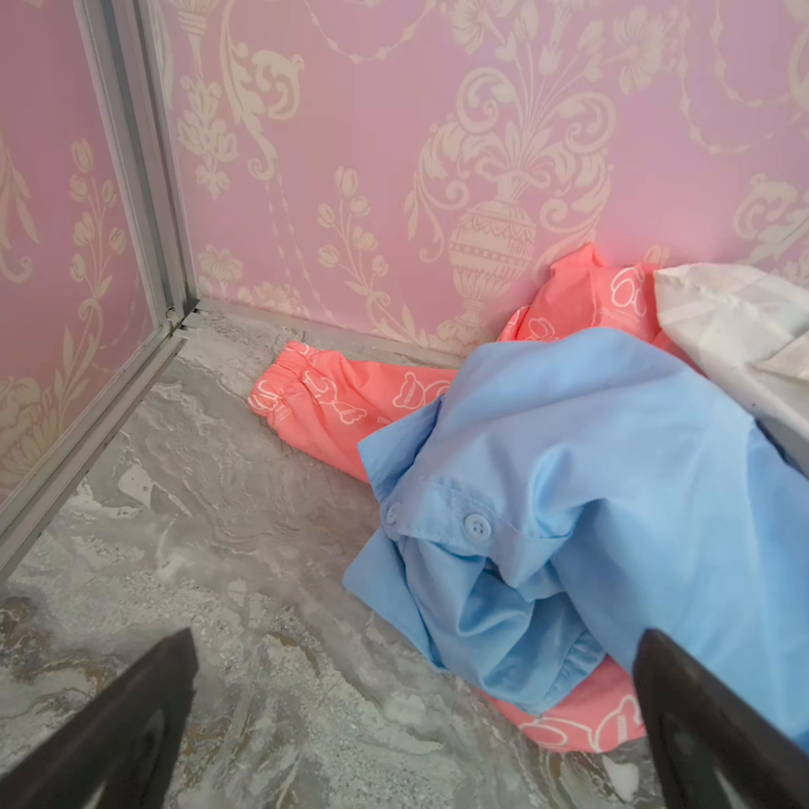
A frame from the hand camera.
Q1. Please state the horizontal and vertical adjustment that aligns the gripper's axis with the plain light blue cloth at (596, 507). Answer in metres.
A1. Right 0.075 metres, down 0.031 metres

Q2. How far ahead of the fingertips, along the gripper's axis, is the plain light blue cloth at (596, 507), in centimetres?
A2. 8.3 centimetres

